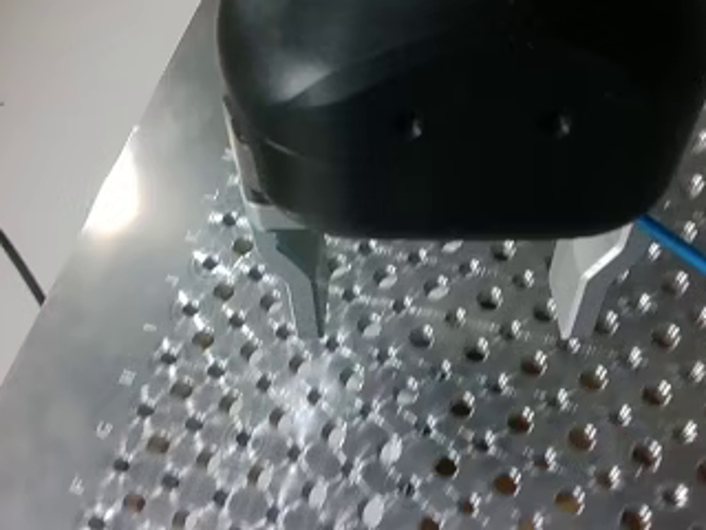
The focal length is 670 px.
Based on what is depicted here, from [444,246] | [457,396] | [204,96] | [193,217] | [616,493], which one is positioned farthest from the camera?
[204,96]

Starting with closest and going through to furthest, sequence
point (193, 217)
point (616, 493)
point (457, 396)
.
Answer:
point (616, 493) → point (457, 396) → point (193, 217)

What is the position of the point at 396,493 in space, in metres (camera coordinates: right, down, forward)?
(0.014, 0.074, 0.217)

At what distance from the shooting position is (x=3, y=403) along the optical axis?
10.23 inches

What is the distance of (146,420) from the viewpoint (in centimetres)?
24.6

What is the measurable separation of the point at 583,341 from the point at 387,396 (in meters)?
0.070

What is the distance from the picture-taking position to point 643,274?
0.754ft

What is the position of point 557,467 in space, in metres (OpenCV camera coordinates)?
(0.065, 0.064, 0.210)

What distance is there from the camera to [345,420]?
0.231 meters

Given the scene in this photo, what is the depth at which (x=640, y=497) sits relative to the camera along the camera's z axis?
0.201 m

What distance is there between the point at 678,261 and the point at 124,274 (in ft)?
0.689

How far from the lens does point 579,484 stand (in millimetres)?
206

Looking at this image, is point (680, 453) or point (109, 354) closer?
point (680, 453)

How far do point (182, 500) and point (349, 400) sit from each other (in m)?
0.065

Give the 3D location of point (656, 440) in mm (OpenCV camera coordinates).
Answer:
(96, 55, 207)

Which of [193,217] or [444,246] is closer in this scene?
[444,246]

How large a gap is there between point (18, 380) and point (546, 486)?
0.648ft

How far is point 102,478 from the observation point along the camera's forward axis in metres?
0.239

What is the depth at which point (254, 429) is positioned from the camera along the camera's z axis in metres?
0.236

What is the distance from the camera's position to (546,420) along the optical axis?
0.217m

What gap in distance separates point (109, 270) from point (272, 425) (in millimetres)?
97

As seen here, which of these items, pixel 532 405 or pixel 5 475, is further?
pixel 5 475

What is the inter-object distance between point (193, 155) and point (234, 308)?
0.077m
